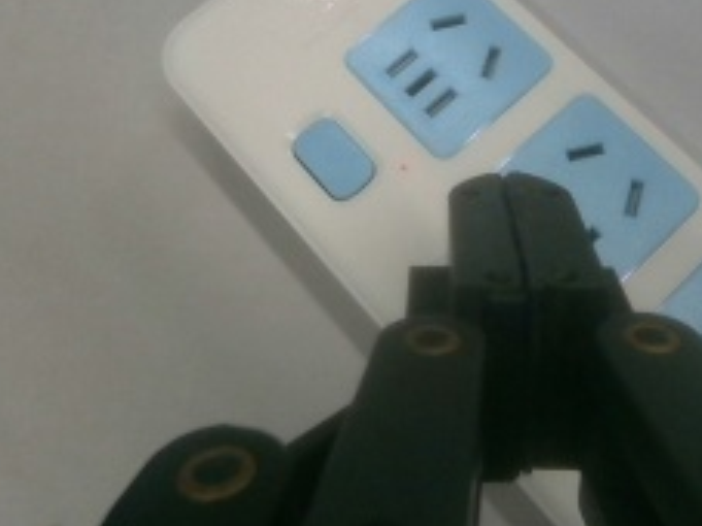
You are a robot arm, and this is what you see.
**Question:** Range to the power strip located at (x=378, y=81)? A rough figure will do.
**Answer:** 15 cm.

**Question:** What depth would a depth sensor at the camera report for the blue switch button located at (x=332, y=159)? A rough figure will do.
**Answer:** 14 cm.

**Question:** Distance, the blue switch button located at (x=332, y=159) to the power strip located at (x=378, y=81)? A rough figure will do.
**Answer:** 2 cm.

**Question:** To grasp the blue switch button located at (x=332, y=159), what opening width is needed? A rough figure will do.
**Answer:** 1 cm.

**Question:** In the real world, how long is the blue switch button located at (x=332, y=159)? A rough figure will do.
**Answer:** 2 cm.

